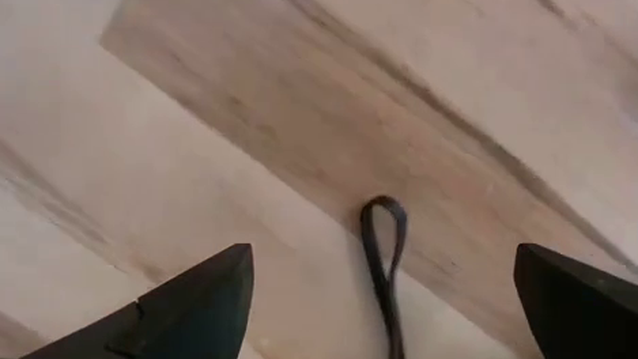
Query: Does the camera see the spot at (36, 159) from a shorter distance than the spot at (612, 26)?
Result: No.
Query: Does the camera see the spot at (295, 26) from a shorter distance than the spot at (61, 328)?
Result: Yes.
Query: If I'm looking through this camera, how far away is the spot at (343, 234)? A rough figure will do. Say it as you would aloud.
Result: Twelve centimetres.
